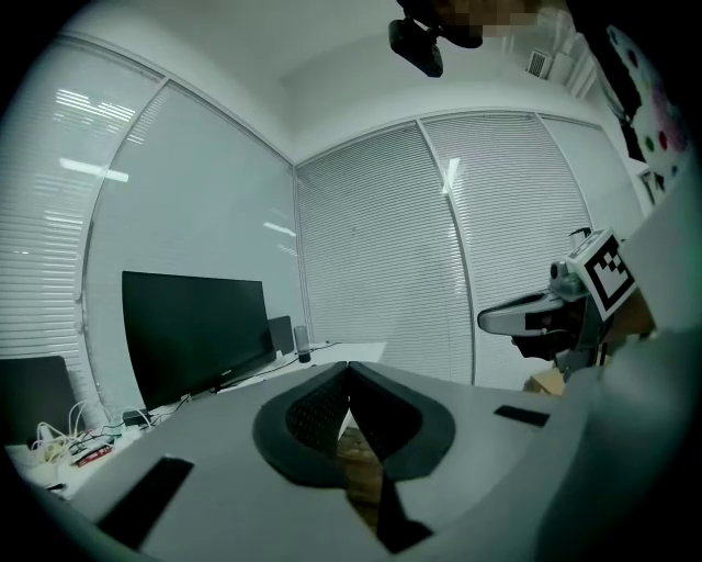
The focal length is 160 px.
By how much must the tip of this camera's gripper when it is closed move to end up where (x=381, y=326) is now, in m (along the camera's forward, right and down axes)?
(0.947, 0.201, 0.246)

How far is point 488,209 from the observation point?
804mm

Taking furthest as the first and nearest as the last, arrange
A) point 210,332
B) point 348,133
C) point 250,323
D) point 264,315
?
point 348,133 > point 264,315 > point 250,323 > point 210,332

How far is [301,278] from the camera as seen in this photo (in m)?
1.26

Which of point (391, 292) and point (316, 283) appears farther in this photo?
point (316, 283)

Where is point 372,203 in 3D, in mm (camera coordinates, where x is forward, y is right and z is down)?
(1080, 160, -537)

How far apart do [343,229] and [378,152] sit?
66.6cm

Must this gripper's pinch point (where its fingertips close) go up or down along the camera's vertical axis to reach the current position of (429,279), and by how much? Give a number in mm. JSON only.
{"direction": "up", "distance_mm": 64}

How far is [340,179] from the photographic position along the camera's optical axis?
1169 millimetres

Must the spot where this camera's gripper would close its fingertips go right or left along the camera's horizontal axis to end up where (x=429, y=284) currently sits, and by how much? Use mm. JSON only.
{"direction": "right", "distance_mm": 482}

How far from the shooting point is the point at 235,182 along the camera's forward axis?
76.4 cm

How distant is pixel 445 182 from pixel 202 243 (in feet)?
4.61

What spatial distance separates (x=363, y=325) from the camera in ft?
3.60

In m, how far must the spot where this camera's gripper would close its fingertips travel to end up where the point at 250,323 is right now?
0.72

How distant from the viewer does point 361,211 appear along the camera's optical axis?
1110mm

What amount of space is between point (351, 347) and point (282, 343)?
16.93 inches

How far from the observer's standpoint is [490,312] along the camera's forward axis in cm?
16.6

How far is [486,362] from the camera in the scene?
0.80 metres

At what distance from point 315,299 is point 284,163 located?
1.18 m

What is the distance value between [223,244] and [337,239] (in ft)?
2.40

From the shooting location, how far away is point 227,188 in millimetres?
722

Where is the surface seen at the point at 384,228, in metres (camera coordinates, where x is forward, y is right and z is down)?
(1.053, 0.232, -0.345)

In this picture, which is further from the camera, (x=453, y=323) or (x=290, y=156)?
(x=290, y=156)

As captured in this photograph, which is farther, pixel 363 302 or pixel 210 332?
pixel 363 302

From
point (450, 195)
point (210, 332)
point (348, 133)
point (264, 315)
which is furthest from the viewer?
point (348, 133)

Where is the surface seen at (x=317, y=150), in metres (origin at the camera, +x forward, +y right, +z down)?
(1.203, -0.273, -1.124)

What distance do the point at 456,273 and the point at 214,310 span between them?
47.57 inches
